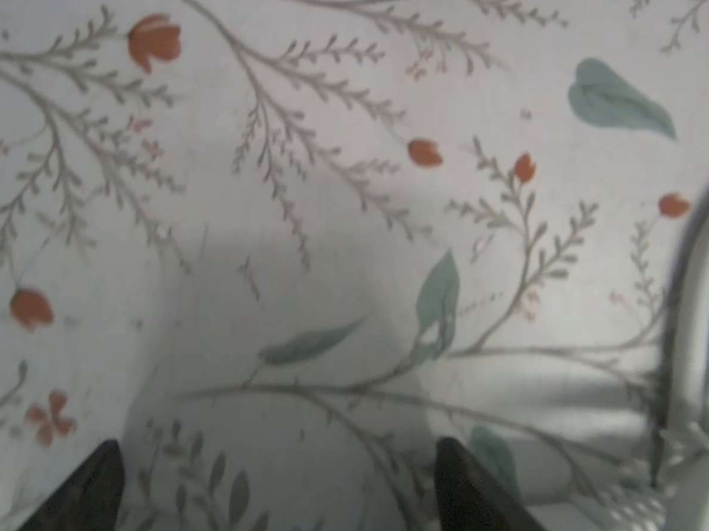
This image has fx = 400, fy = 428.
Find out if the surface at (114, 166) is farther than 200mm from the camera
Yes or no?

No.

Kindly provide the distance between the surface at (668, 253) and the surface at (256, 338). [millimetres] No need to be exact. Digits only.

113

need distance the surface at (423, 483) to the surface at (469, 213)
[millimetres] No need to be exact. Digits only.

66

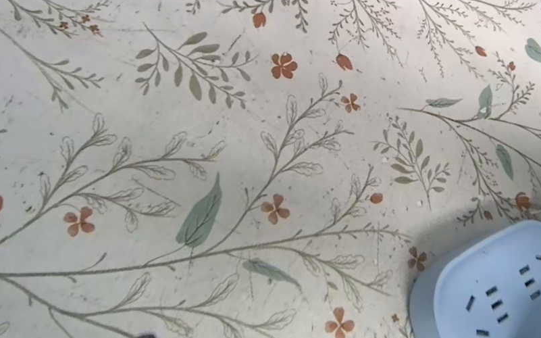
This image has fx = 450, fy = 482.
Find out if the surface at (19, 57) is farther than 610mm from the camera
Yes or no?

No.

Kindly provide the distance between the surface at (439, 245) and the surface at (460, 8). [millimetres] No need to be exact. Digits only.

169

need distance the surface at (19, 57) to the surface at (175, 195)
[millimetres] No need to be exact. Digits only.

97

